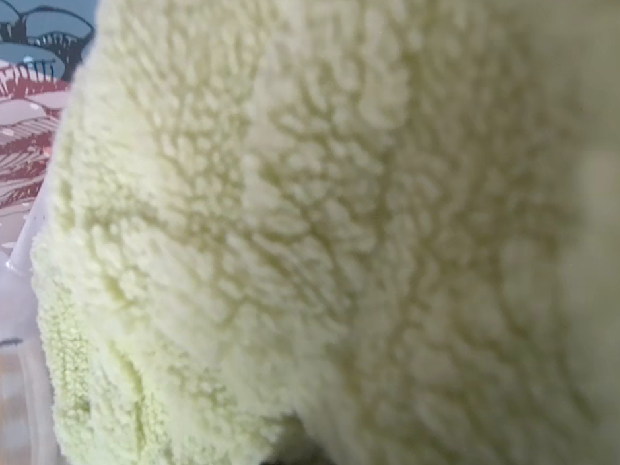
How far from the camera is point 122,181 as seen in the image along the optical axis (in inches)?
3.77

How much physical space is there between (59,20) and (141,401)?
8.50 inches

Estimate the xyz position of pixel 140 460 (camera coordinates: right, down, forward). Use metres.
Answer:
(-0.047, 0.058, 0.122)

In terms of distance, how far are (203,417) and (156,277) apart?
30mm

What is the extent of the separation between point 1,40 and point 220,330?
0.829ft

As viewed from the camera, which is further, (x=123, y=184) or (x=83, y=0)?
(x=83, y=0)

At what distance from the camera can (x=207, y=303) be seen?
87mm

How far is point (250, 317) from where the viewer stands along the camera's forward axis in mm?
83

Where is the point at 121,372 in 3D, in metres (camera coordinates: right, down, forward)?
(-0.050, 0.035, 0.117)

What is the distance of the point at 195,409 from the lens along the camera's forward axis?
0.097m

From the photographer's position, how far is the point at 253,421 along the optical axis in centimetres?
9.0

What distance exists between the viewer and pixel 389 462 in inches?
2.79

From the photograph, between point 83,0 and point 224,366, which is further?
point 83,0

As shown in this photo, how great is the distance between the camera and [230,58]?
7.3 centimetres

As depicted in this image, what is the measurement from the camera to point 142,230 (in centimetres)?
9.3

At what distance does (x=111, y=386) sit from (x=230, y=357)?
0.192ft
